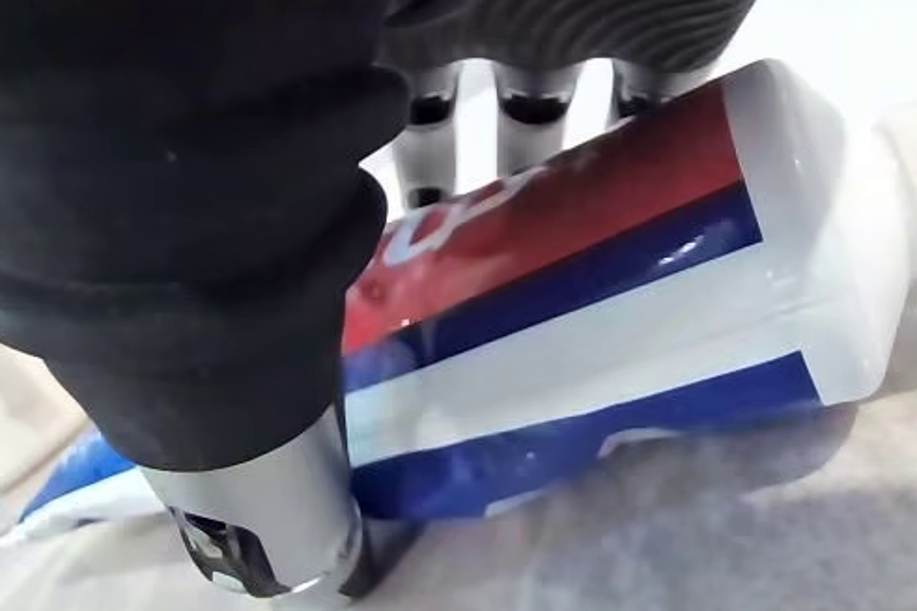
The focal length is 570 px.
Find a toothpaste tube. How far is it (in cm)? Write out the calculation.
Pixel: (705, 268)
Edges: (689, 94), (787, 412)
Apparent size = sqrt((787 - 689)^2 + (412 - 94)^2) = 333 px
Actual size: about 5.4 cm
Depth = focal length * actual size / apparent size = 570 * 5.4 / 333 = 9.2 cm
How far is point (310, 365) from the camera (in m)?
0.074
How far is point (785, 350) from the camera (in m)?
0.091
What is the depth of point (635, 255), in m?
0.092
